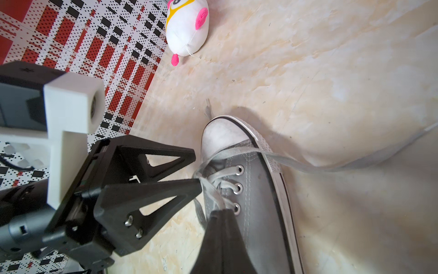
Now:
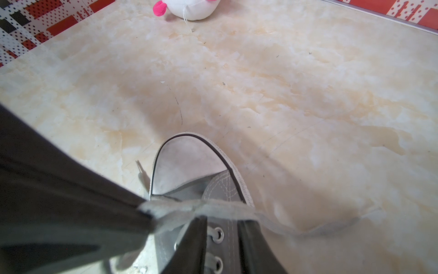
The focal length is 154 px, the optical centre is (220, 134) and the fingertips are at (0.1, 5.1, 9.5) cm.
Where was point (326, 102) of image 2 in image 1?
[334, 29]
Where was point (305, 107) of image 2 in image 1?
[312, 50]
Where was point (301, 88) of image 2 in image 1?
[302, 35]
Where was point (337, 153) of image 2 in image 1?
[365, 72]
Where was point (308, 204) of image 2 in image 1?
[347, 141]
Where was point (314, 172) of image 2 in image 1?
[344, 106]
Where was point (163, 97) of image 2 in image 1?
[197, 118]
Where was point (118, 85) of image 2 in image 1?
[171, 127]
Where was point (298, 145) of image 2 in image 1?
[316, 90]
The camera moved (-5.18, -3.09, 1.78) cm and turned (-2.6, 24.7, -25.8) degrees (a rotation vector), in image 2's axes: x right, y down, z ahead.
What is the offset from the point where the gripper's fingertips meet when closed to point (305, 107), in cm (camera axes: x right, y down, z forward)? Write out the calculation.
Match in image 1: (312, 50)
Lens distortion: small
Corrected for the turn = (312, 50) rotated by (2.6, -24.7, 25.8) degrees = (262, 84)
Shift in x = 262 - 305 = -43 px
Pixels from centre = 262 - 220 = 42 px
Depth = (focal length * move right - pixels from centre * move ahead) / shift = (154 * (-5.18) - 42 * 1.78) / (-43) = (-797.72 - 74.76) / (-43) = -872.48 / (-43) = 20.3 cm
Right of the camera ~ 11.3 cm
Down from the camera ~ -3.3 cm
Offset = (right, down, depth) - fingertips = (11.3, -3.3, 20.3) - (0.1, 5.1, 9.5) = (11.2, -8.4, 10.8) cm
Is that point where the fingertips would close? no
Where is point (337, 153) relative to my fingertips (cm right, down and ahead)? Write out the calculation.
Match in image 1: (365, 72)
Lens distortion: small
Corrected for the turn = (365, 72) rotated by (2.6, -24.7, 25.8) degrees = (284, 121)
Shift in x = 284 - 337 = -53 px
Pixels from centre = 284 - 220 = 64 px
Depth = (focal length * move right - pixels from centre * move ahead) / shift = (154 * (-5.18) - 64 * 1.78) / (-53) = (-797.72 - 113.92) / (-53) = -911.64 / (-53) = 17.2 cm
Right of the camera = (x - centre x) * depth / focal length = (337 - 220) * 17.2 / 154 = 13.1 cm
Down from the camera = (y - centre y) * depth / focal length = (153 - 134) * 17.2 / 154 = 2.1 cm
Offset = (right, down, depth) - fingertips = (13.1, 2.1, 17.2) - (0.1, 5.1, 9.5) = (13.0, -3.0, 7.7) cm
Is that point where the fingertips would close? no
